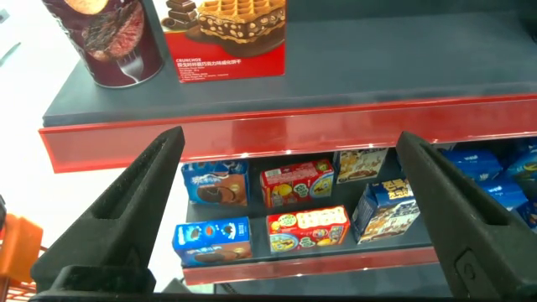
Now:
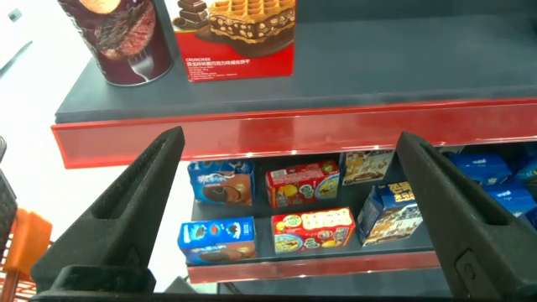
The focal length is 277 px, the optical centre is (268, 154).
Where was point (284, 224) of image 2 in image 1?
[279, 223]
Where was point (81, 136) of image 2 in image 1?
[71, 139]
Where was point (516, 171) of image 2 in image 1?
[507, 166]
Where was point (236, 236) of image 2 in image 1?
[231, 236]
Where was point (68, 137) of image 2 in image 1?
[57, 140]
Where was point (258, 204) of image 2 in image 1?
[253, 204]
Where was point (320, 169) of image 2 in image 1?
[315, 168]
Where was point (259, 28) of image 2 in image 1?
[250, 28]
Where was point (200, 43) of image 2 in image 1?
[190, 43]
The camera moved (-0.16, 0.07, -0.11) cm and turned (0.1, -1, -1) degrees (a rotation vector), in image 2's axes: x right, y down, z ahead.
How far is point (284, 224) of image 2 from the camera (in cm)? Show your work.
Same point in image 1: (279, 223)
Lens distortion: small
Corrected for the turn = (279, 223) rotated by (-0.1, 1, 1) degrees = (283, 224)
Parallax in x = 283 - 284 = -1 px, too small to triangulate
Estimated depth ≈ 40.9 cm
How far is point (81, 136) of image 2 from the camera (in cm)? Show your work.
Same point in image 1: (71, 139)
Lens distortion: small
Corrected for the turn = (71, 139) rotated by (-0.1, 1, 1) degrees = (78, 136)
Parallax in x = 78 - 81 = -3 px, too small to triangulate
Estimated depth ≈ 19.9 cm
